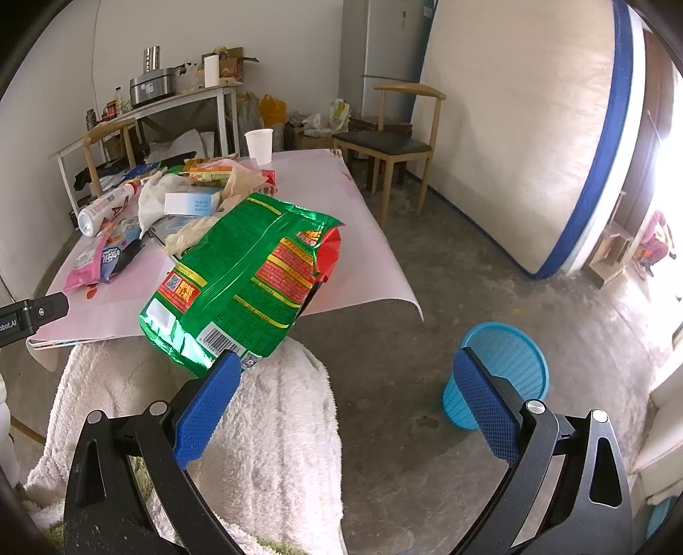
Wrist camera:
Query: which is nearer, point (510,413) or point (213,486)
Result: point (510,413)
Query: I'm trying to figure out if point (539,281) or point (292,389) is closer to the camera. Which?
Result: point (292,389)
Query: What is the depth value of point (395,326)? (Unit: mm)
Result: 833
